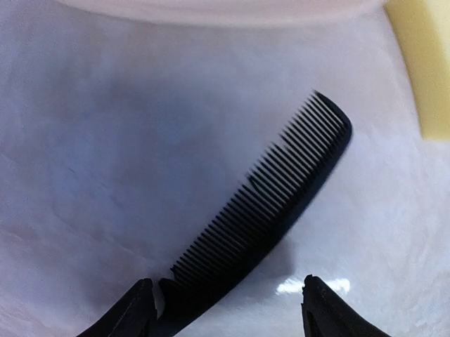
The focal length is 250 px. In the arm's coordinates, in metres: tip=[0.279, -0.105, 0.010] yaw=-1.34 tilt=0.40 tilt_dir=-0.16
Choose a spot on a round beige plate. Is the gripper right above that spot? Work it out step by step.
Round beige plate: at (256, 13)
Going straight down, the gripper lands at: (226, 284)
Gap right in the image ≈ 0.014 m
Gap up in the image ≈ 0.114 m
Image right, in the arm's axes = (cos(yaw), sin(yaw)) = (cos(-1.34), sin(-1.34)) = (0.229, -0.973)
Image up, in the arm's axes = (-sin(yaw), cos(yaw)) = (0.973, 0.229)
Move = gap right × image right + gap up × image up = 0.014 × (0.229, -0.973) + 0.114 × (0.973, 0.229) = (0.114, 0.012) m
New position = tip + move = (0.279, -0.105) + (0.114, 0.012) = (0.393, -0.093) m
Distance to move = √(0.114² + 0.012²) = 0.115 m
Lined up (within 0.02 m)? 0.115 ≥ 0.02, so no
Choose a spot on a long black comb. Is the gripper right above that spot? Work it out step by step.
Long black comb: at (294, 168)
Going straight down, the gripper lands at: (226, 284)
Gap right in the image ≈ 0.029 m
Gap up in the image ≈ 0.050 m
Image right, in the arm's axes = (cos(yaw), sin(yaw)) = (cos(-1.34), sin(-1.34)) = (0.229, -0.973)
Image up, in the arm's axes = (-sin(yaw), cos(yaw)) = (0.973, 0.229)
Move = gap right × image right + gap up × image up = 0.029 × (0.229, -0.973) + 0.050 × (0.973, 0.229) = (0.055, -0.017) m
New position = tip + move = (0.279, -0.105) + (0.055, -0.017) = (0.334, -0.122) m
Distance to move = √(0.055² + (-0.017)²) = 0.058 m
Lined up (within 0.02 m)? 0.058 ≥ 0.02, so no
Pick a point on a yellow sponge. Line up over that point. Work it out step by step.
Yellow sponge: at (429, 67)
Going straight down, the gripper lands at: (226, 284)
Gap right in the image ≈ 0.101 m
Gap up in the image ≈ 0.099 m
Image right, in the arm's axes = (cos(yaw), sin(yaw)) = (cos(-1.34), sin(-1.34)) = (0.229, -0.973)
Image up, in the arm's axes = (-sin(yaw), cos(yaw)) = (0.973, 0.229)
Move = gap right × image right + gap up × image up = 0.101 × (0.229, -0.973) + 0.099 × (0.973, 0.229) = (0.119, -0.076) m
New position = tip + move = (0.279, -0.105) + (0.119, -0.076) = (0.398, -0.181) m
Distance to move = √(0.119² + (-0.076)²) = 0.141 m
Lined up before moving (within 0.02 m)? 0.141 ≥ 0.02, so no
